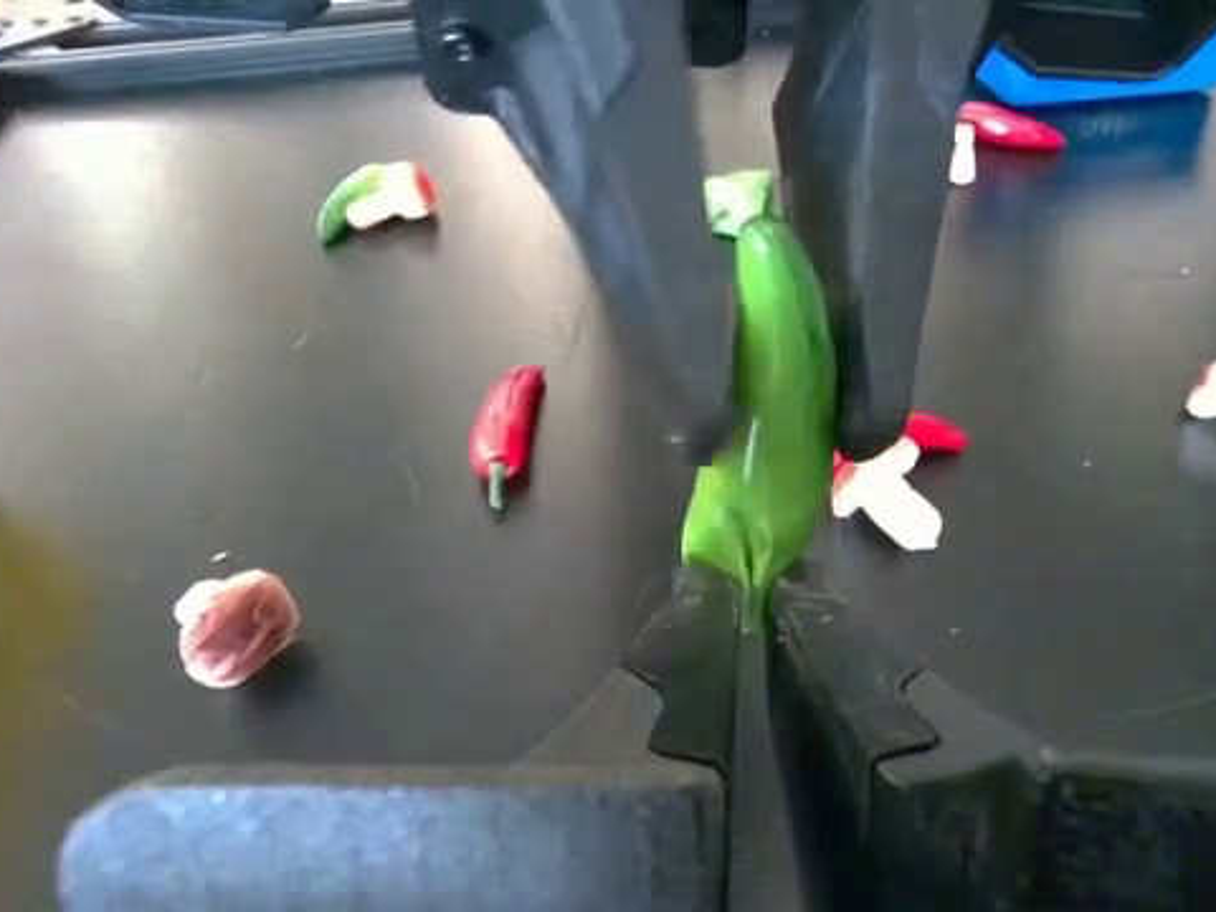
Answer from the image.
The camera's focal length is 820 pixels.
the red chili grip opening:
1.9 cm.
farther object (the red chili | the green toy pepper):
The red chili.
